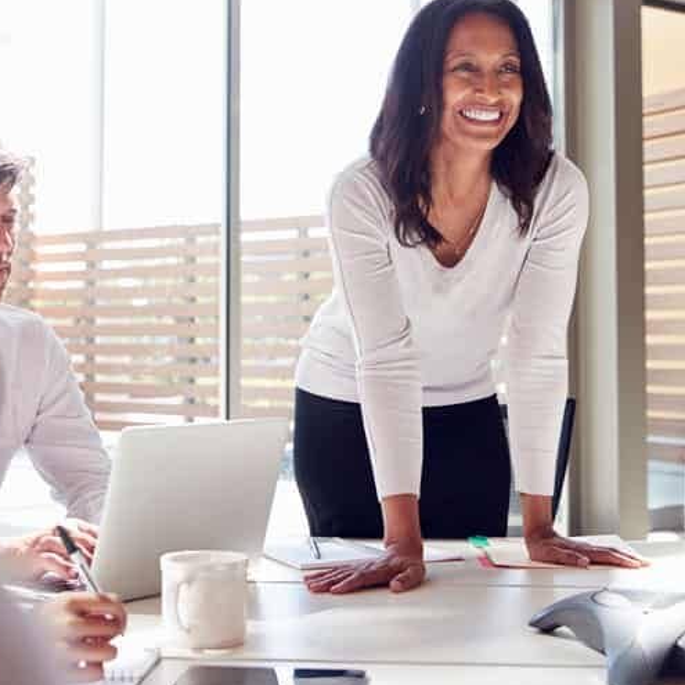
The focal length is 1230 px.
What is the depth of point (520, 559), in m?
1.85
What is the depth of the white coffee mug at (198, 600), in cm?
128.2
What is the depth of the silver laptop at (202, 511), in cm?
152.1
